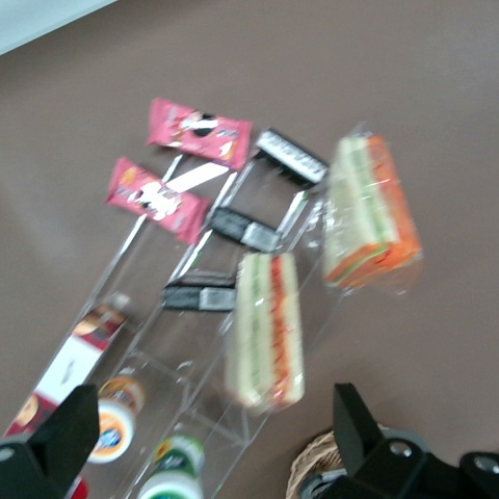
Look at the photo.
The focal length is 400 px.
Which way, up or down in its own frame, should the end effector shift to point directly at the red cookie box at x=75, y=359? You'd move down.
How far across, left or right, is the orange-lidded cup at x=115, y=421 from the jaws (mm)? Approximately 115 mm left.
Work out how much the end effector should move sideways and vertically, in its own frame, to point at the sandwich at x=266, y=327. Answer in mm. Shift 27 mm right and 36 mm down.
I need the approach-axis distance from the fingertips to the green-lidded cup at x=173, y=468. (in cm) About 17.7 cm.
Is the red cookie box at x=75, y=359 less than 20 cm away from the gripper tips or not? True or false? false
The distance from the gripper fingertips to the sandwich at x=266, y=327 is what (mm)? That's about 188 mm.
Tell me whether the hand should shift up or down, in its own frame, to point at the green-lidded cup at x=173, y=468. Shift down.
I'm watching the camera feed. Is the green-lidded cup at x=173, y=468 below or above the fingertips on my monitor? The green-lidded cup at x=173, y=468 appears below the fingertips in the frame.
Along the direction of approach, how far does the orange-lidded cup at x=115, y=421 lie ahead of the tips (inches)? About 8.3 in.
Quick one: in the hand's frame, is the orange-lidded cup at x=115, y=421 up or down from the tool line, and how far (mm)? You'd move 140 mm down.
